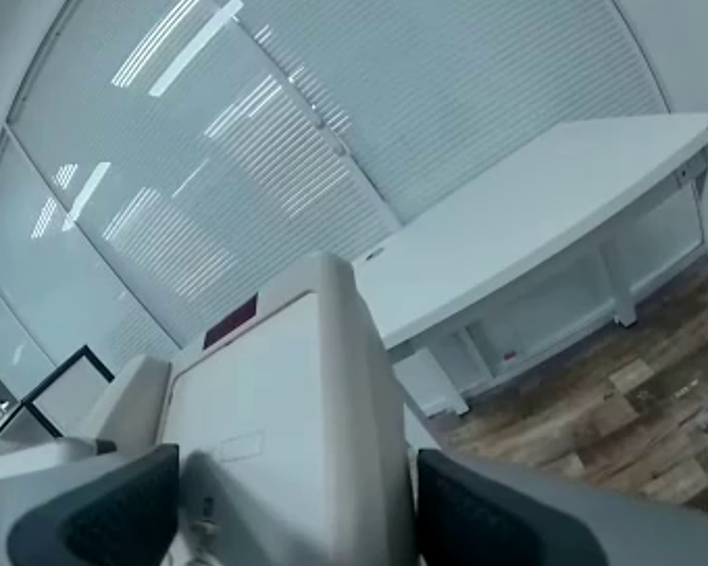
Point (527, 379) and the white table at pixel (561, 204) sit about 90.1 cm from each other.
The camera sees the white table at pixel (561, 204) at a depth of 50.4 cm.
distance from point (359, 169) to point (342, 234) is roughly 22.8 cm
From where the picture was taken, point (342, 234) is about 109.2 cm away.
